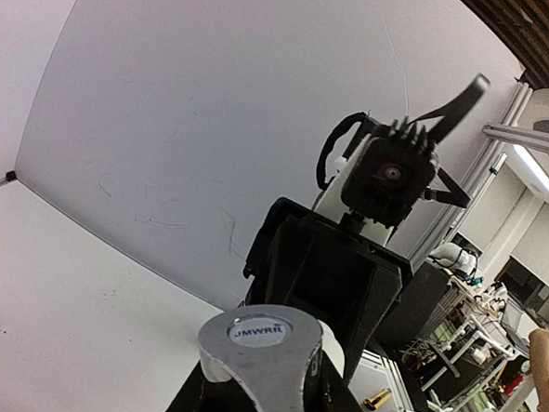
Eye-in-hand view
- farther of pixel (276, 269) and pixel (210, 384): pixel (276, 269)
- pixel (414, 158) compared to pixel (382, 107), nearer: pixel (414, 158)
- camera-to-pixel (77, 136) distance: 662 mm
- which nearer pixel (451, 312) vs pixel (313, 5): pixel (313, 5)
